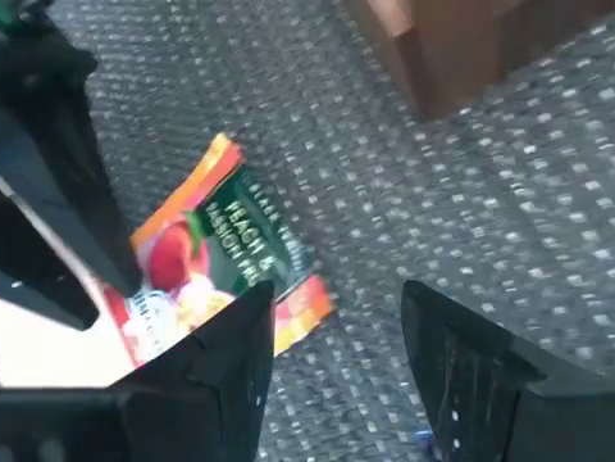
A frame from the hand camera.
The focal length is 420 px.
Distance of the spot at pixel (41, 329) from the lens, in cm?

Approx. 16.4 cm

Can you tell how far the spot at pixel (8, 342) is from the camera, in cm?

Approx. 16.9 cm

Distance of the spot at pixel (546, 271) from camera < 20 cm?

Yes

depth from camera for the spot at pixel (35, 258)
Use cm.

Approx. 14.2 cm

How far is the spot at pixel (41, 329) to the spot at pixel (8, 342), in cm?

Approx. 1.9 cm

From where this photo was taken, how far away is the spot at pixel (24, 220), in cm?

Approx. 14.5 cm

